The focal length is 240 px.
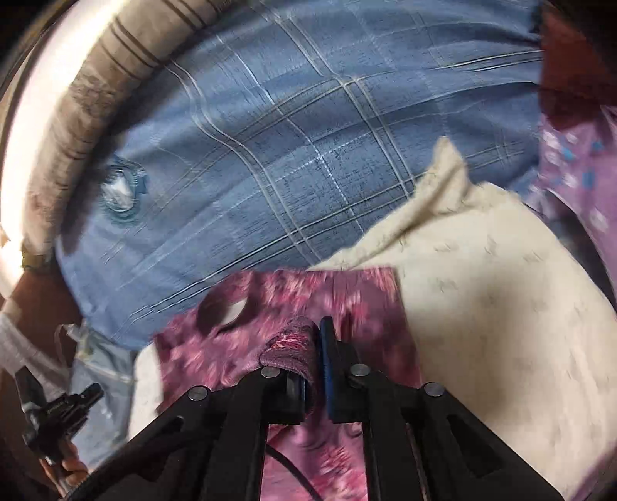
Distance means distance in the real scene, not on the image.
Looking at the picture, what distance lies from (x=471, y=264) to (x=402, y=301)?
0.099 meters

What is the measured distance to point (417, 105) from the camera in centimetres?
22.2

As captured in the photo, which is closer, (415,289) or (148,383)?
(415,289)

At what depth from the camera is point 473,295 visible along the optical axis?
0.726 ft

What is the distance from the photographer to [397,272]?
29.4 centimetres

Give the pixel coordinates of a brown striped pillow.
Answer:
[77, 100]

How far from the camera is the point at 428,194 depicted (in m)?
0.261

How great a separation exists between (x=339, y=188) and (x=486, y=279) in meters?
0.215

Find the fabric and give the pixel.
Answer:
[289,342]

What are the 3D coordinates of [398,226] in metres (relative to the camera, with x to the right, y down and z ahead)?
(0.118, -0.044, 0.294)

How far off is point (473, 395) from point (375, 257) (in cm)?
21.9

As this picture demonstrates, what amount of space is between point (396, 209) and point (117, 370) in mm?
789

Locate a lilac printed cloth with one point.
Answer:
(574, 180)

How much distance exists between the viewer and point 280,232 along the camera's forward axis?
333 mm

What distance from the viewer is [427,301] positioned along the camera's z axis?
252 mm

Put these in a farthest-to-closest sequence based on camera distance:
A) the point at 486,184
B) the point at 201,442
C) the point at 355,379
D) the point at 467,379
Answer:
1. the point at 486,184
2. the point at 467,379
3. the point at 355,379
4. the point at 201,442

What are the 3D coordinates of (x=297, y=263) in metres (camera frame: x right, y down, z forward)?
(-0.015, 0.006, 0.356)

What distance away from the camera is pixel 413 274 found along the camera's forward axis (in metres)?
0.279

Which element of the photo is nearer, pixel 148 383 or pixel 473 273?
pixel 473 273

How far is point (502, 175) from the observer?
9.62 inches
